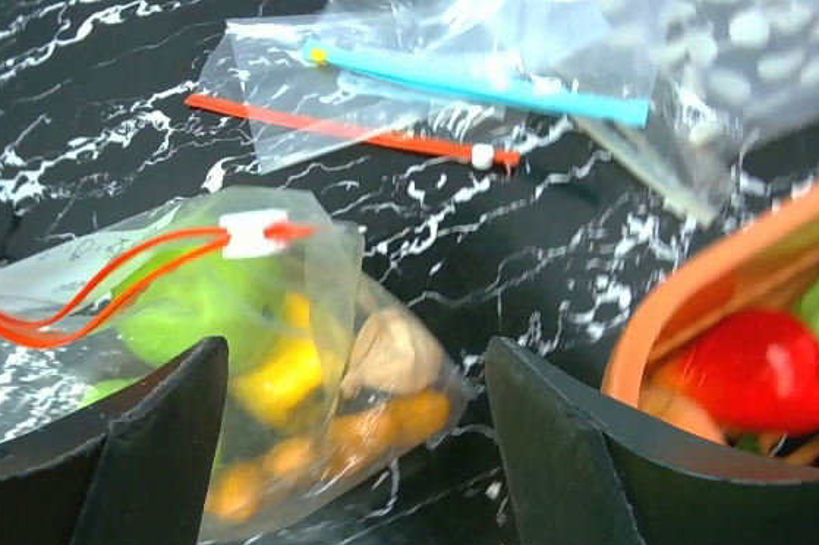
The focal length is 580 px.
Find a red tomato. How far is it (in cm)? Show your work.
Position in the image: (752, 365)
Edges: (734, 315), (734, 432)
Size in the image = 432 - 315 = 117 px
Actual size ≈ 5.8 cm
Distance from the camera = focal length · actual size / size in the image = 580 · 5.8 / 117 = 28.8 cm
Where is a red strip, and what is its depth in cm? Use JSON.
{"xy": [342, 129], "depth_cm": 43.7}
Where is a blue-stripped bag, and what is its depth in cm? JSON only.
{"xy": [473, 82], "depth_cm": 40.6}
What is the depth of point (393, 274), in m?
0.387
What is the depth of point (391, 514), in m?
0.325
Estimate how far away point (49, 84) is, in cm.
49.1
